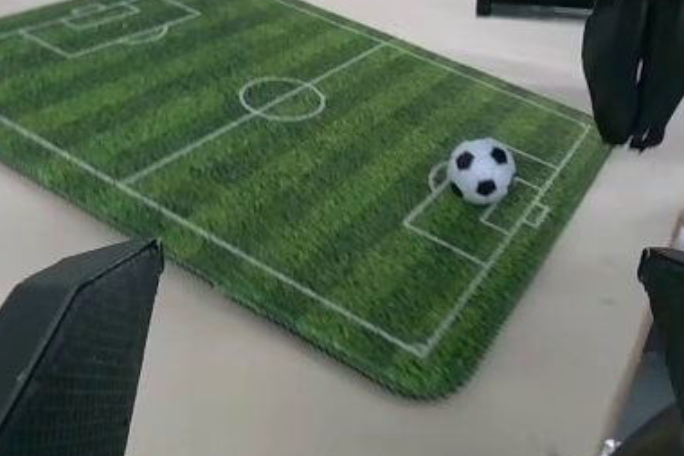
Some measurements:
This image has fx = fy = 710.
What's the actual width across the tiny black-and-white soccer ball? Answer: approximately 0.9 inches
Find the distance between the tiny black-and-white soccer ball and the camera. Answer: approximately 9.2 inches
